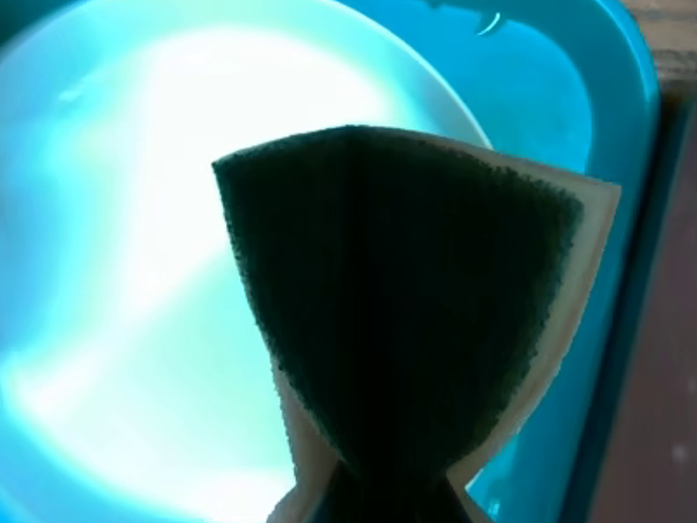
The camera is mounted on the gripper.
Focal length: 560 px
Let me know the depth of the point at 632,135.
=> Around 0.161 m
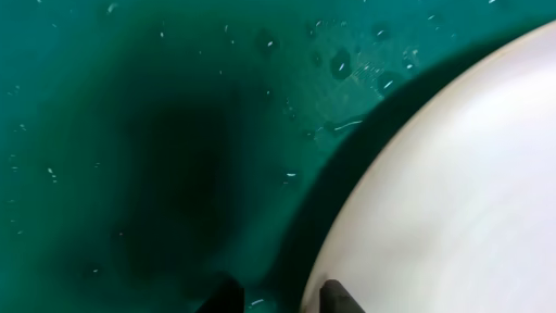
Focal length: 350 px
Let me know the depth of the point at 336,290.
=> Around 0.083 m
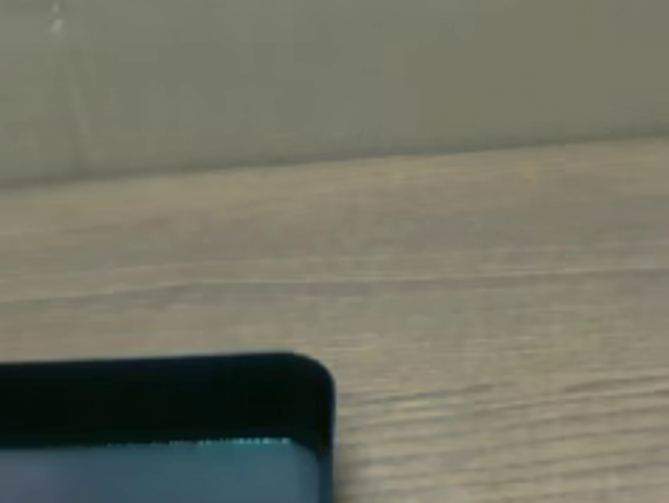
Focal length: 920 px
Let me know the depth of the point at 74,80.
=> Around 0.606 m
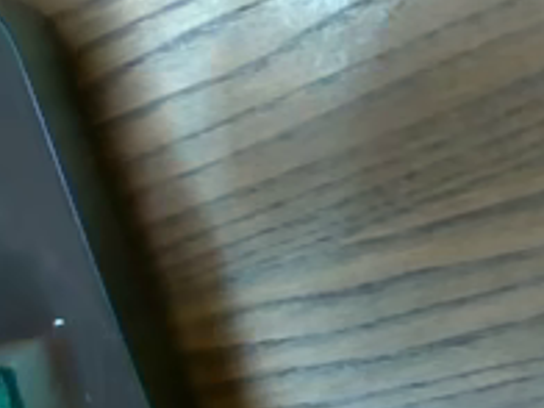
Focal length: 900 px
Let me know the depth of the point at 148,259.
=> Around 0.221 m
